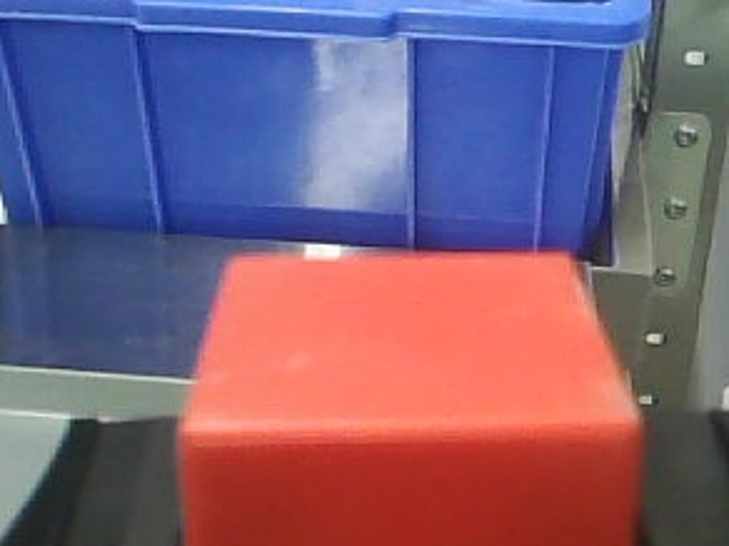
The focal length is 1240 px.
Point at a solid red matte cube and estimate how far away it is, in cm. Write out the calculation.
Position in the image: (410, 430)
Opposite edges: (185, 524), (635, 524)
Apparent size = 635 - 185 = 450 px
True size: about 3.2 cm
Depth = focal length * true size / apparent size = 1240 * 3.2 / 450 = 8.8 cm
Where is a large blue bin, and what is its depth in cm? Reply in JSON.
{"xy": [393, 73], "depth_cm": 58.9}
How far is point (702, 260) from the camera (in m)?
0.777
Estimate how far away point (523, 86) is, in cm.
58.6
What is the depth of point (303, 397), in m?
0.086
